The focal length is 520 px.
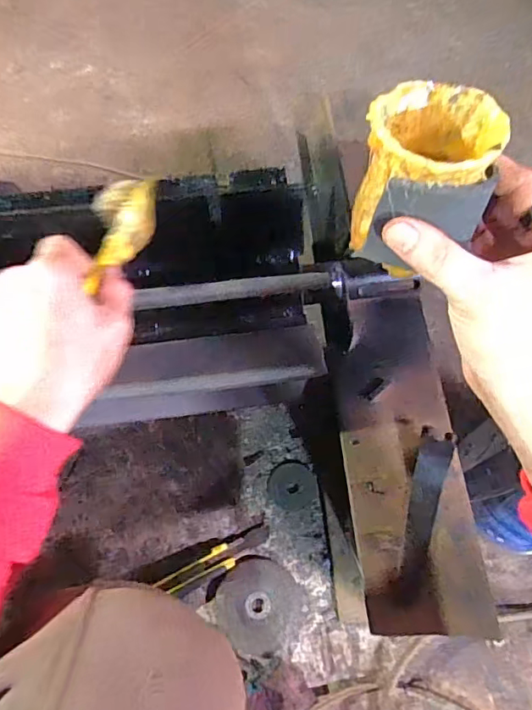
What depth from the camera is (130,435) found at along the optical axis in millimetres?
671

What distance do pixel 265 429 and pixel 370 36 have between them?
0.771 m

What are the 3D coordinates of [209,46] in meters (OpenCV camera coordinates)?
(-0.107, -0.585, 0.982)

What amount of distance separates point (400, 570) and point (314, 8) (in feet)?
3.393

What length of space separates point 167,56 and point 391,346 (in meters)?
0.791

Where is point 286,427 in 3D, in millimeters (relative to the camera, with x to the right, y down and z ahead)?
(27, 96, 683)

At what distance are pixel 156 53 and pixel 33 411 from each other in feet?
2.993

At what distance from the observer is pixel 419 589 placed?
417 millimetres

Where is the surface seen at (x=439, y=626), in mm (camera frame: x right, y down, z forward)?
(135, 211, 403)

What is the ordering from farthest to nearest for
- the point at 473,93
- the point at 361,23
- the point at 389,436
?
1. the point at 361,23
2. the point at 389,436
3. the point at 473,93

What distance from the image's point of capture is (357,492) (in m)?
0.450

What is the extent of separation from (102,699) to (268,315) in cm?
33.1

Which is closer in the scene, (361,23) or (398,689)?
(398,689)

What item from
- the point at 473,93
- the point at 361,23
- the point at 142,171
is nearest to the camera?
the point at 473,93

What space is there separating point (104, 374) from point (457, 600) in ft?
1.071

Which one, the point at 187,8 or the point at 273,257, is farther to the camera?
the point at 187,8

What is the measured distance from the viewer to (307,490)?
64.5 cm

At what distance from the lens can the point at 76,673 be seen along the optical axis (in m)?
0.224

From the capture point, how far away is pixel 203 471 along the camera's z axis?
66.0 cm

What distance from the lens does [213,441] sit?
676 millimetres

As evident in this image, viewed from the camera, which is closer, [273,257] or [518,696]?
[273,257]

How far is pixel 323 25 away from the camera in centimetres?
98.5

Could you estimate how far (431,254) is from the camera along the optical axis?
241 mm
